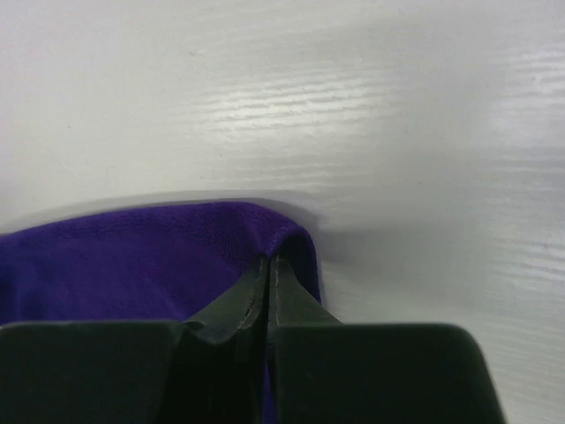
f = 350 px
Where along the depth axis is pixel 149,180, counting from the camera? No need to be exact.
Answer: about 7 inches
If I drew a straight line from pixel 242,36 to pixel 357,13, how long would it be? No need to be exact.
Answer: about 2 inches
What distance separates pixel 274,169 from the camera? No need to be exact.
Answer: about 6 inches
what is distance of pixel 242,36 to the camera
No need to be exact.
Answer: about 5 inches
Checking: how far is pixel 241,108 from my camera right now? No need to be exact.
Answer: about 6 inches
quick q: pixel 357,13 farther from cam than pixel 246,397? Yes or no?
Answer: yes
For the log: distance between pixel 474,237 and pixel 241,108? No need to be exact.
Answer: about 4 inches
